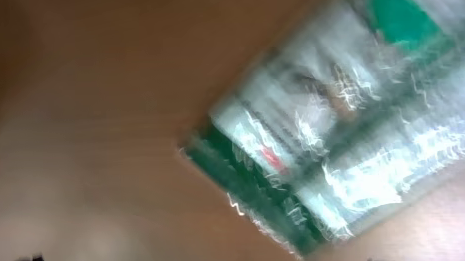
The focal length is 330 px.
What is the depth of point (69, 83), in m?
0.271
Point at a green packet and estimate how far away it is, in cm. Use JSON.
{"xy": [377, 99], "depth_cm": 21.0}
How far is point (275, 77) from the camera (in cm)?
22.7
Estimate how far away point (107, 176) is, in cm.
30.2
